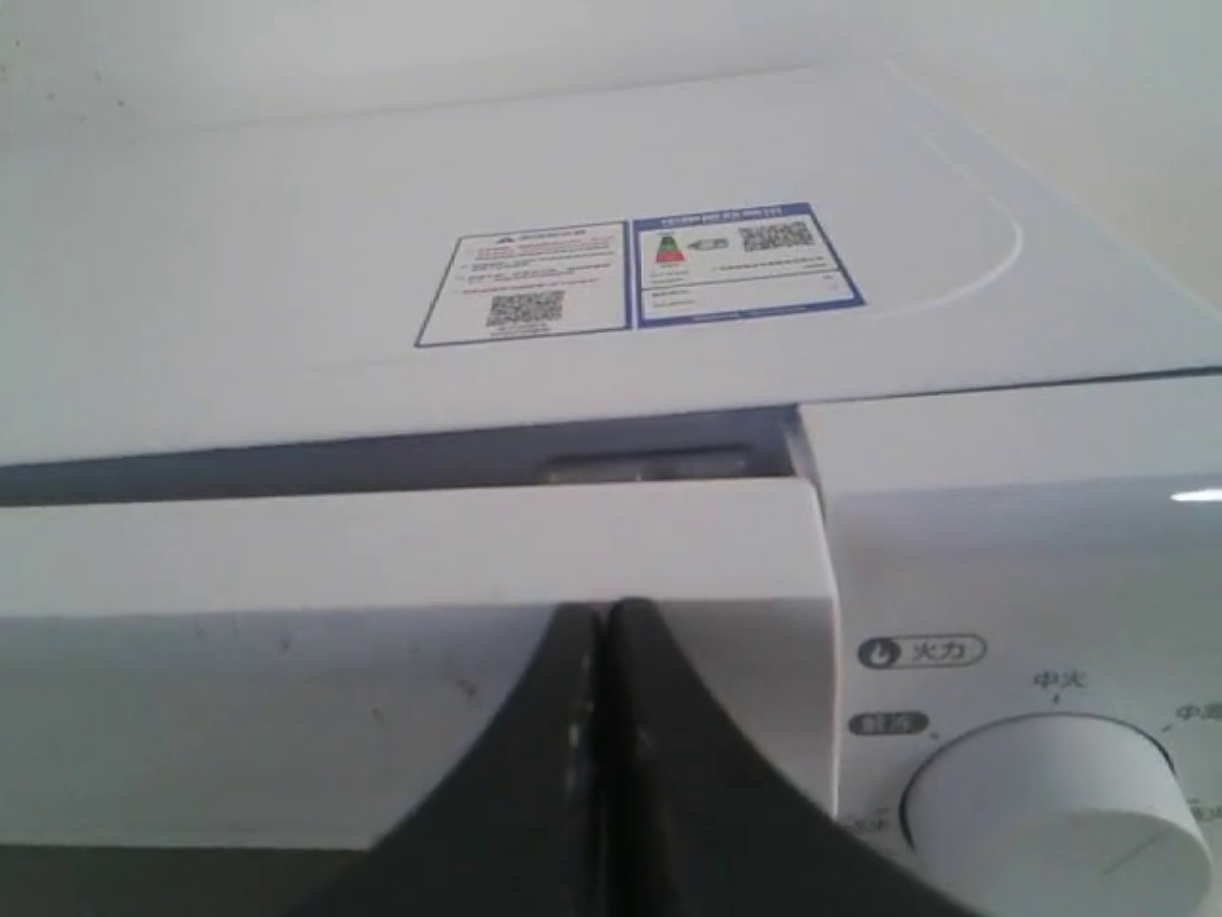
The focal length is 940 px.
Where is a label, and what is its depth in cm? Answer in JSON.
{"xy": [541, 281], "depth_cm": 21.5}
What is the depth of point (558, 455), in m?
0.163
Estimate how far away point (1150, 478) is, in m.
0.135
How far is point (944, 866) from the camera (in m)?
0.154
